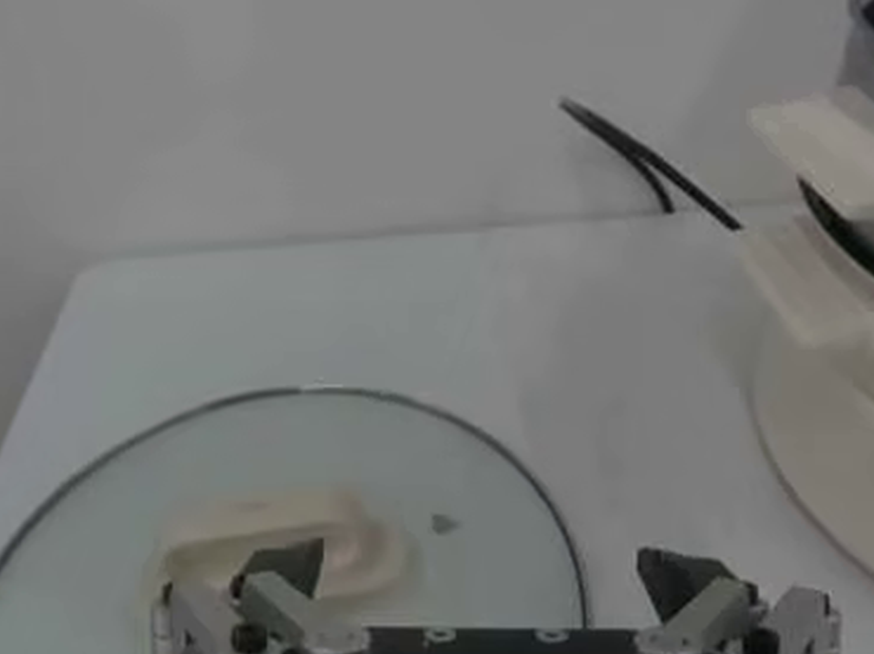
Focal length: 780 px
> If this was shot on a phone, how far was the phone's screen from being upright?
About 38°
